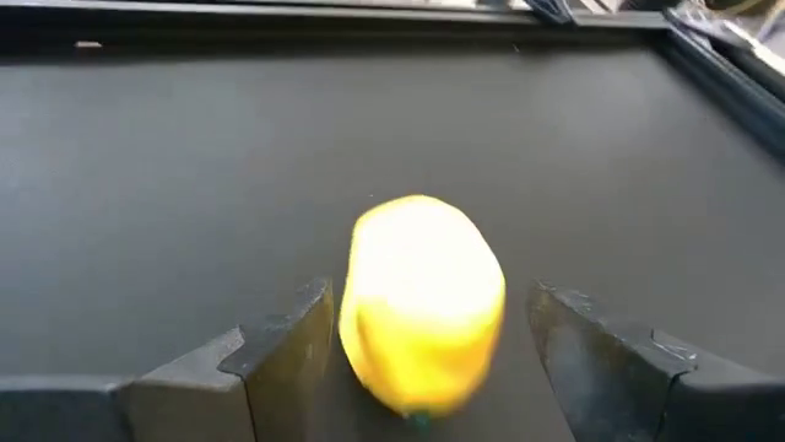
1. Is the breadth of the yellow lemon smaller than 11 cm? True or false?
True.
